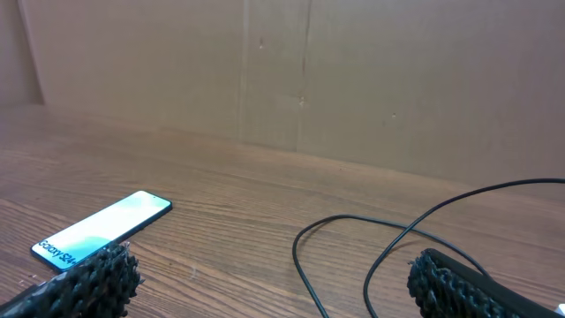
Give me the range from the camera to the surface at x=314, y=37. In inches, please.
Around 21.6 in.
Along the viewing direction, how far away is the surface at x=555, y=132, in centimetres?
47.8 cm.
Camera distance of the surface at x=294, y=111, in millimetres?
That's 616 mm.
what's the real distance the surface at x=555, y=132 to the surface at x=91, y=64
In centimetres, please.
Roughly 102.3 cm.
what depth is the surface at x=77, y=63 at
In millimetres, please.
The camera is 767 mm from the surface at x=77, y=63.
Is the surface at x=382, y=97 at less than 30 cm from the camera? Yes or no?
No
